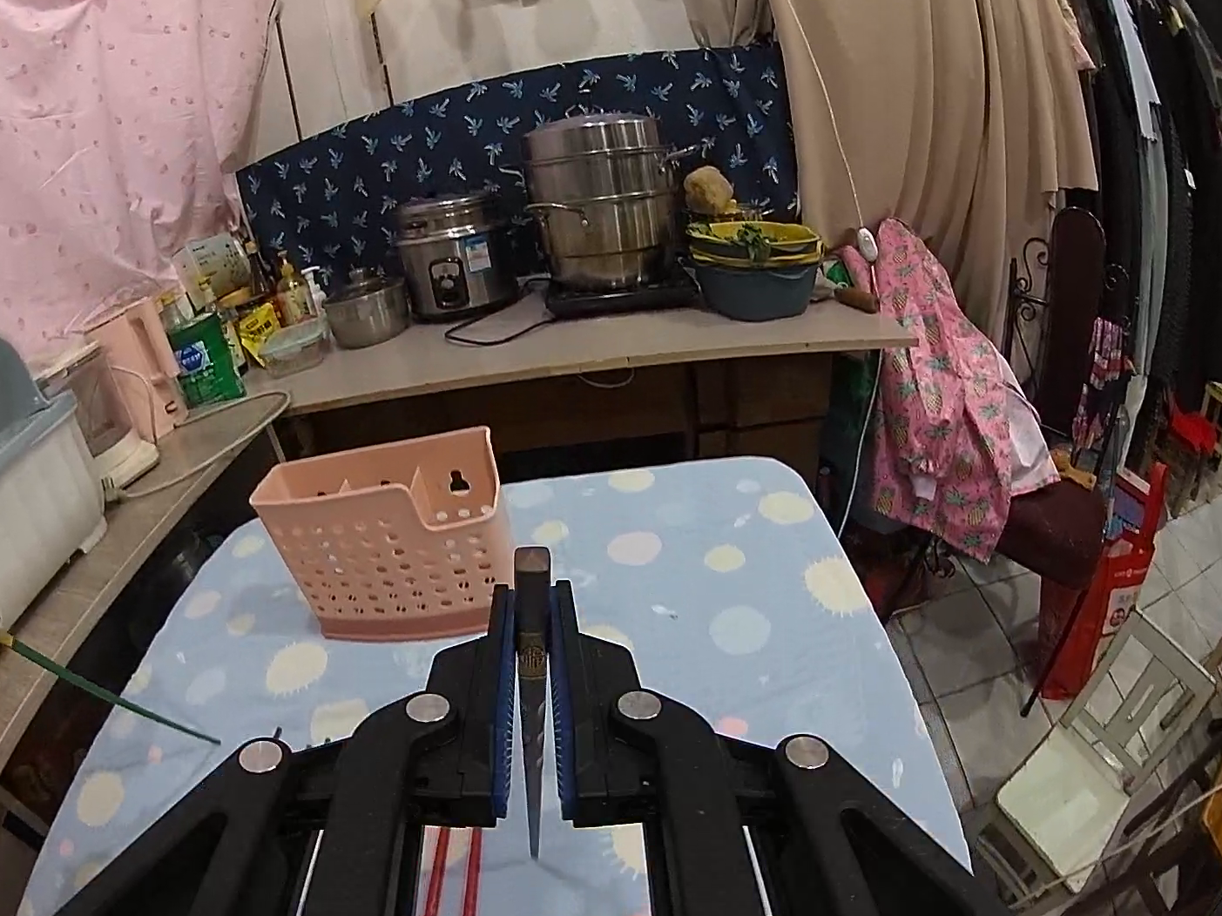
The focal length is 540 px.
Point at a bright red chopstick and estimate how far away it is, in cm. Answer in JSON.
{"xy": [474, 857], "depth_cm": 25.3}
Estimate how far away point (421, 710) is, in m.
0.071
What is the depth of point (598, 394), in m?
0.905
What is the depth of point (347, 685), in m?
0.384
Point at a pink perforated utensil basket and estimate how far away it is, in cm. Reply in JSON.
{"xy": [391, 538], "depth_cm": 37.2}
